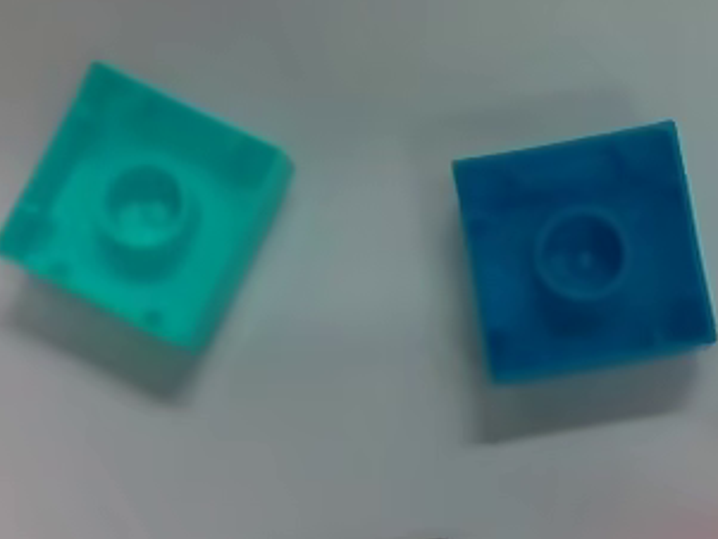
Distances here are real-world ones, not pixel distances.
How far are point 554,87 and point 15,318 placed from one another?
3.45 inches

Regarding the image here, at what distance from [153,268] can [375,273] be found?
0.032 metres

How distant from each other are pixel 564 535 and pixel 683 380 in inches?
1.10

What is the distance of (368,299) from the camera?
0.704ft

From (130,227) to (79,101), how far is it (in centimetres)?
2.0

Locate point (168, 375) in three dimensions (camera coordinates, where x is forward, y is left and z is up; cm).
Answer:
(21.8, 2.8, -1.6)

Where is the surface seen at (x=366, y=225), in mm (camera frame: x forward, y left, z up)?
(217, -1, 7)

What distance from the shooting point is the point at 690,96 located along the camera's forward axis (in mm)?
212

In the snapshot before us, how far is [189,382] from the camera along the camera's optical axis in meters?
0.217

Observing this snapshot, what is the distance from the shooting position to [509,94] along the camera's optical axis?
0.216m

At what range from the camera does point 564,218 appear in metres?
0.203

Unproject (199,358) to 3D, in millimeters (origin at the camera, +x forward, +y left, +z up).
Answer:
(217, 24, -13)

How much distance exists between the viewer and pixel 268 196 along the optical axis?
0.210m

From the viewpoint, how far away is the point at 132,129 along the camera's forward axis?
0.214 metres

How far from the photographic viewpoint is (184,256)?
0.211 m

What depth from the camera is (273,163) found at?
0.686 feet

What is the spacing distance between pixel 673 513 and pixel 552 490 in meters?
0.017
